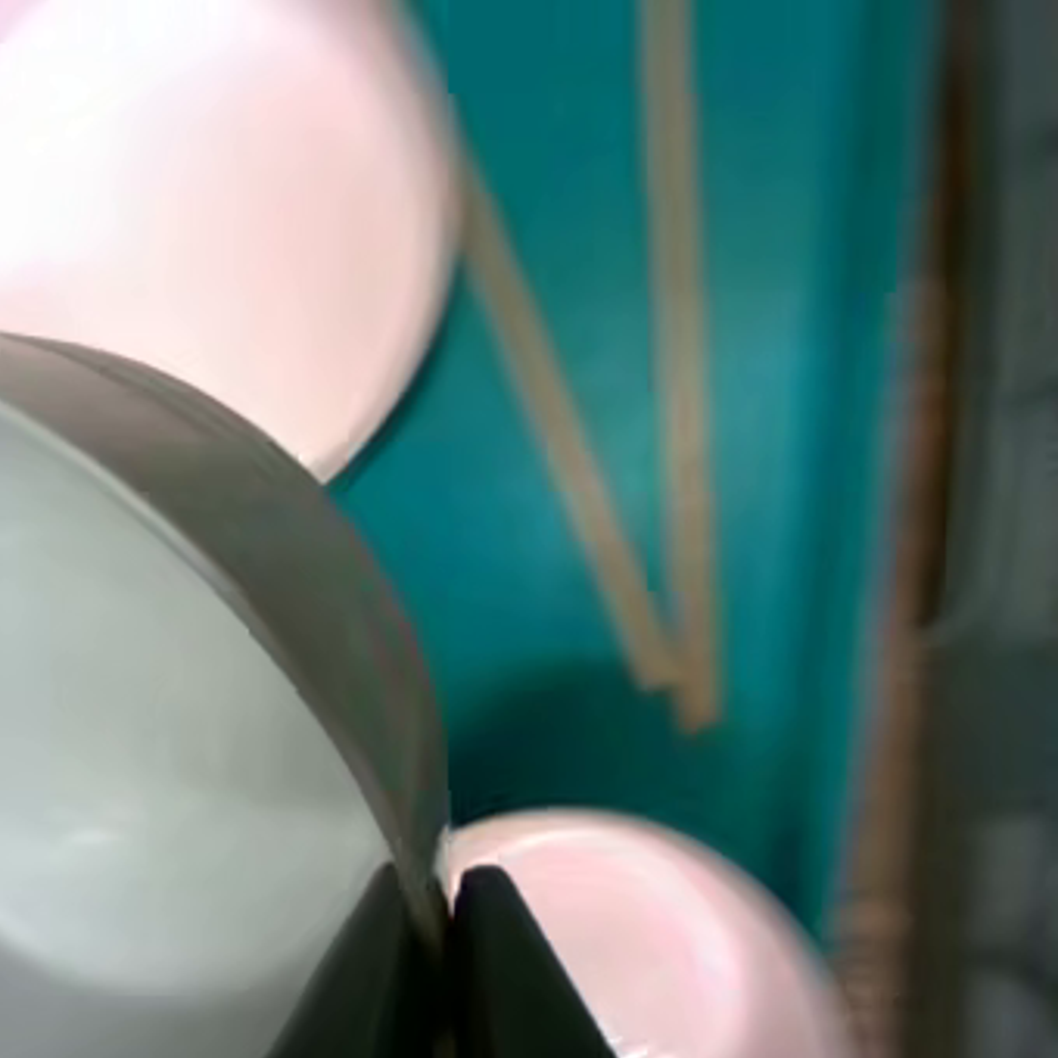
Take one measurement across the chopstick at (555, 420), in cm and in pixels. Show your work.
Real size ~ 14.7 cm
Edges: (464, 191), (660, 685)
Size in the image = sqrt((660 - 464)**2 + (685 - 191)**2) = 531 px
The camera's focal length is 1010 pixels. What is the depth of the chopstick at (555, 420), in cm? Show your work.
Distance from the camera = focal length * real size / size in the image = 1010 * 14.7 / 531 = 28.0 cm
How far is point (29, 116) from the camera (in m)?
0.30
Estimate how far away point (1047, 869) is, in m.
0.19
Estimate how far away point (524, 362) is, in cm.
27.9
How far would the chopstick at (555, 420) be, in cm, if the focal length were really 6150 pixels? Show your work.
Distance from the camera = focal length * real size / size in the image = 6150 * 14.7 / 531 = 170.3 cm
